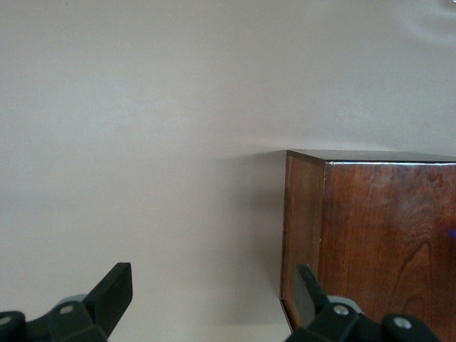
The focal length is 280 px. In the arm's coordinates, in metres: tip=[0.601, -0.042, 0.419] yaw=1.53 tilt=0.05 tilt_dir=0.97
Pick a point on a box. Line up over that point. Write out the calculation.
Box: pixel (377, 241)
Where the gripper would land: (216, 180)
Gap right in the image ≈ 0.233 m
Gap up in the image ≈ -0.068 m
Image right, in the arm's axes = (cos(yaw), sin(yaw)) = (cos(1.53), sin(1.53)) = (0.041, 0.999)
Image up, in the arm's axes = (-sin(yaw), cos(yaw)) = (-0.999, 0.041)
Move = gap right · image right + gap up · image up = 0.233 · (0.041, 0.999) + (-0.068) · (-0.999, 0.041) = (0.077, 0.230) m
New position = tip + move = (0.601, -0.042) + (0.077, 0.230) = (0.678, 0.188) m
Length of the move = √(0.077² + 0.230²) = 0.243 m
Lined up before moving (within 0.02 m)? 0.243 ≥ 0.02, so no
